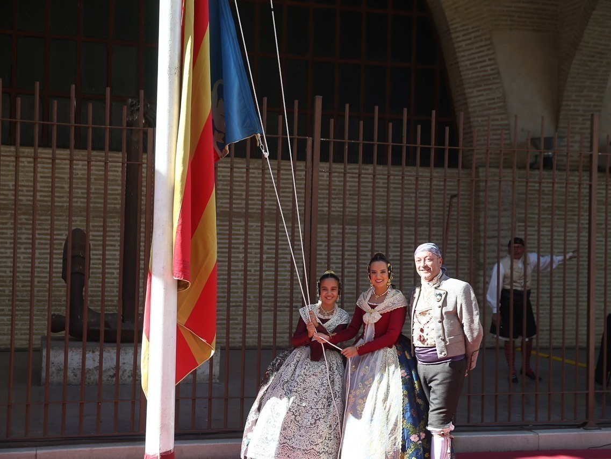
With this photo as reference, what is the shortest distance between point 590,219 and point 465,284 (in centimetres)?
219

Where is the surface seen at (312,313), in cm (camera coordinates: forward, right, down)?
(495, 5, 57)

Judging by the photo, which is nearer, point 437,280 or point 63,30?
point 437,280

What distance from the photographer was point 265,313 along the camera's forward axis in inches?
456

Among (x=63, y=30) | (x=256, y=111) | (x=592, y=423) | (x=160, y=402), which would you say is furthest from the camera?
(x=63, y=30)

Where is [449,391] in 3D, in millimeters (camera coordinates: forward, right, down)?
(4645, 920, 1034)

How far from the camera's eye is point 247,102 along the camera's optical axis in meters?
4.36

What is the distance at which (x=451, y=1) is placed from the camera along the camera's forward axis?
11462mm

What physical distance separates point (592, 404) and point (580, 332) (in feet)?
20.3

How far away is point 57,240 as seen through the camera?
11.0 meters

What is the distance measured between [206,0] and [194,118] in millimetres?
634

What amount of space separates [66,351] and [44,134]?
21.9ft

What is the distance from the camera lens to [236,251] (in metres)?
11.4

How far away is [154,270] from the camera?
3.52m

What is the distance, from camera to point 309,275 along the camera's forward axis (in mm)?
5875

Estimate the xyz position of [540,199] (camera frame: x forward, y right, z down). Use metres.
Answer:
(6.06, 1.96, -0.25)

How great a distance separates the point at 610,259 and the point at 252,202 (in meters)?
5.71

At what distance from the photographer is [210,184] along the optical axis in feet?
12.8

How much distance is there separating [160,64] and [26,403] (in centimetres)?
274

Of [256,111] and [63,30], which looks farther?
[63,30]

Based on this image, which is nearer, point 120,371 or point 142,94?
point 142,94

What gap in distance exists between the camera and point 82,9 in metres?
11.1

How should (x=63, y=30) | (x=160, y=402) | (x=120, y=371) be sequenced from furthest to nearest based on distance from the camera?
(x=63, y=30)
(x=120, y=371)
(x=160, y=402)
